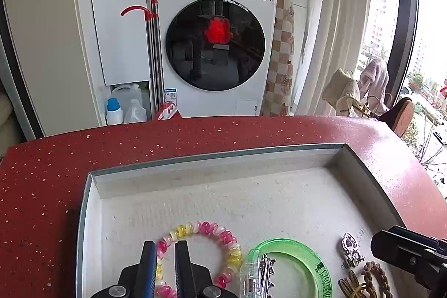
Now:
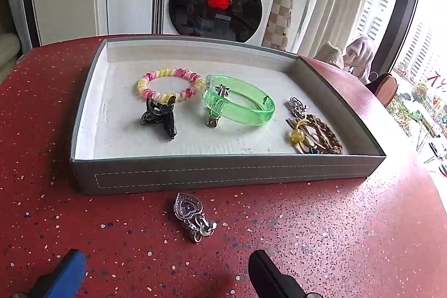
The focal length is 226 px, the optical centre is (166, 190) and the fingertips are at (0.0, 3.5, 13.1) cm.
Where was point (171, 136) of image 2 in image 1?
out of view
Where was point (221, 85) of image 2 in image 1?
[265, 257]
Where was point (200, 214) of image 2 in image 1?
out of view
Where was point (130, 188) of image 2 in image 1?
out of view
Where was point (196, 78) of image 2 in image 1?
[228, 242]
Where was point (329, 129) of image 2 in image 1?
[381, 271]
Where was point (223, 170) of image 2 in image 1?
out of view
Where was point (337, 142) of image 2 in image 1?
[388, 292]
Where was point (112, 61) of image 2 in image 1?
[107, 197]
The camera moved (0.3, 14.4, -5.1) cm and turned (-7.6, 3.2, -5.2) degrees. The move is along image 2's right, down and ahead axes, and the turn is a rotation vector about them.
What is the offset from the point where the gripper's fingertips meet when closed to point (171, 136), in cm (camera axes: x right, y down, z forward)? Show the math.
Match in image 1: out of view, so can't triangulate
Depth ≈ 17.6 cm
Right of the camera = (x - centre x) × depth / focal length = (171 - 166) × 17.6 / 226 = 0.4 cm
Down from the camera = (y - centre y) × depth / focal length = (136 - 190) × 17.6 / 226 = -4.2 cm
Offset = (right, down, depth) - fingertips = (0.4, -4.2, 17.6) - (0.0, 3.5, 13.1) = (0.4, -7.7, 4.5) cm
Is that point where the fingertips would close? no
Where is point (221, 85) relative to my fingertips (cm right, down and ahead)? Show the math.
Match in image 1: (265, 257)
Lens distortion: too large to triangulate
Depth ≈ 21.3 cm
Right of the camera ≈ 5.7 cm
Down from the camera ≈ -10.9 cm
Offset = (right, down, depth) - fingertips = (5.7, -10.9, 21.3) - (0.0, 3.5, 13.1) = (5.7, -14.4, 8.2) cm
Is that point where the fingertips would close? no
